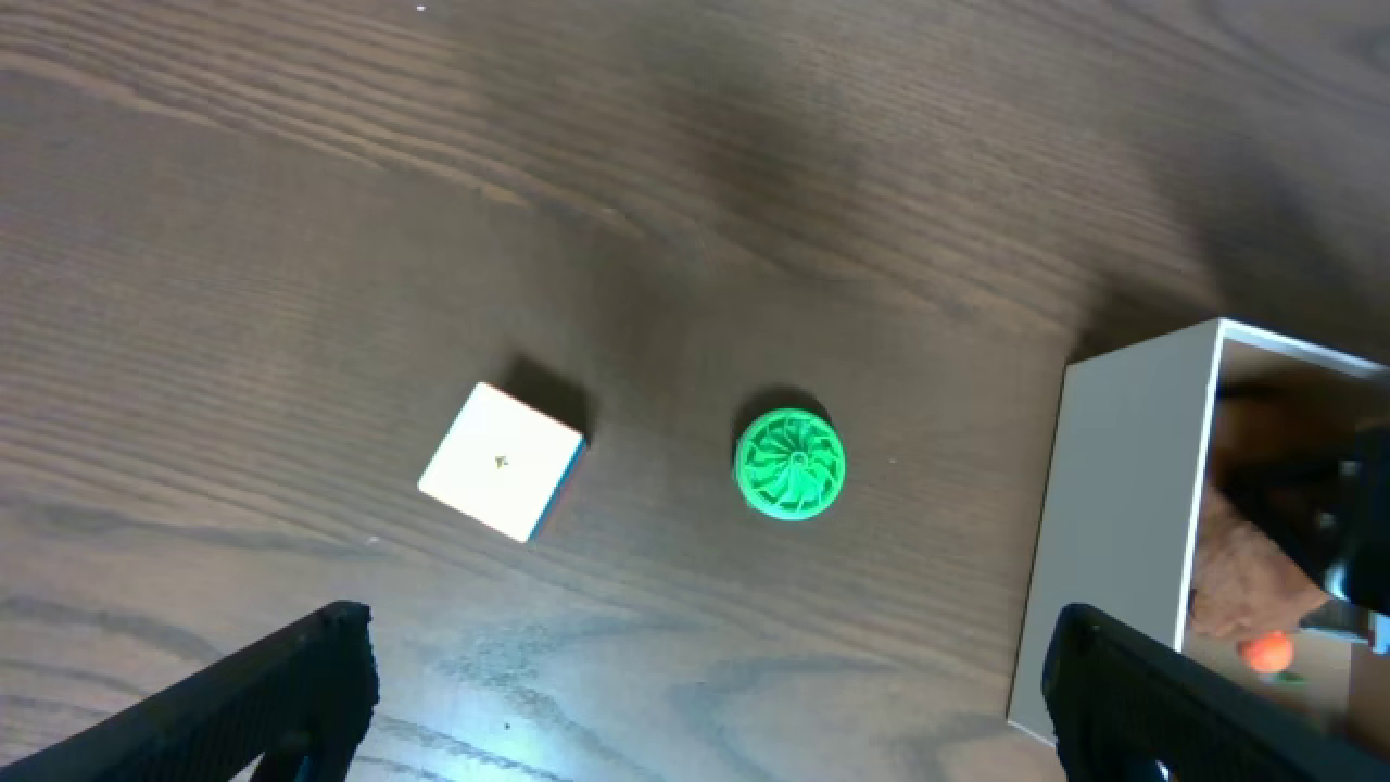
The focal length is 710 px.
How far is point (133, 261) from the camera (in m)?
0.333
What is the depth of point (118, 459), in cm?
31.7
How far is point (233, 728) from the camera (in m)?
0.069
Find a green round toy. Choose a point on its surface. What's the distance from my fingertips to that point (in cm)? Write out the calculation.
Where the fingertips would meet: at (692, 641), depth ≈ 9.5 cm
Green round toy: at (789, 455), depth ≈ 32.7 cm
Forward = object depth - fingertip depth = 32.7 - 9.5 = 23.2 cm
Right of the fingertips ≈ 4.3 cm
Down from the fingertips ≈ -0.4 cm
Total distance = sqrt(forward^2 + right^2 + down^2) = sqrt(23.2^2 + 4.3^2 + (-0.4)^2) = 23.6 cm
